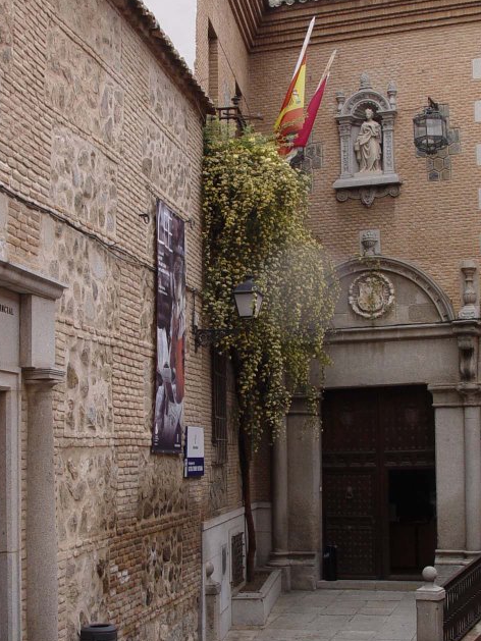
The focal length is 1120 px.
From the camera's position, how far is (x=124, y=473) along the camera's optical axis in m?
10.0

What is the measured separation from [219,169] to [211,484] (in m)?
3.74

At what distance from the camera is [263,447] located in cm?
1701

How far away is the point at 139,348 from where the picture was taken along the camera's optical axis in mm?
10551

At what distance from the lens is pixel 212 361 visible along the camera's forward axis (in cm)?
1357

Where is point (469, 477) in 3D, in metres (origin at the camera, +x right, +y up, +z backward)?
(3.26, -2.24, -15.89)

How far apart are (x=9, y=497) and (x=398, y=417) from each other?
32.7 feet

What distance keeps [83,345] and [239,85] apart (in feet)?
28.5

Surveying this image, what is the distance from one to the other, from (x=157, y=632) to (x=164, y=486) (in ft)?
4.61

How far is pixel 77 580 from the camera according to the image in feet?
28.9

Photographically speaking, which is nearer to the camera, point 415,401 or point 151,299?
point 151,299

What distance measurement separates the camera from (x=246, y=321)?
43.5 feet

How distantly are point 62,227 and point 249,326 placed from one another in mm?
5111

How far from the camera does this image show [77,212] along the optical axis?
9110 mm

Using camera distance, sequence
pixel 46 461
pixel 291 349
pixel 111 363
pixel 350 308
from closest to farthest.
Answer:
pixel 46 461, pixel 111 363, pixel 291 349, pixel 350 308

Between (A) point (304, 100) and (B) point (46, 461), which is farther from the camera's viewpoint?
(A) point (304, 100)

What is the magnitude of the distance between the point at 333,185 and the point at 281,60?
2.28m

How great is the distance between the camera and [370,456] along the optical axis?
55.9ft

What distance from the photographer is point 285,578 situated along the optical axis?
16.3m

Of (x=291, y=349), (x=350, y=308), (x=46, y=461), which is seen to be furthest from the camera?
(x=350, y=308)

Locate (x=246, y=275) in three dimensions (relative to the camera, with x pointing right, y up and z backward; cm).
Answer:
(7, 53, -1320)

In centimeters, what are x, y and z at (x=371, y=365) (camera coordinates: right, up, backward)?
(197, -68, -1679)

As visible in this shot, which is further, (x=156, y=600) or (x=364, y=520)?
(x=364, y=520)
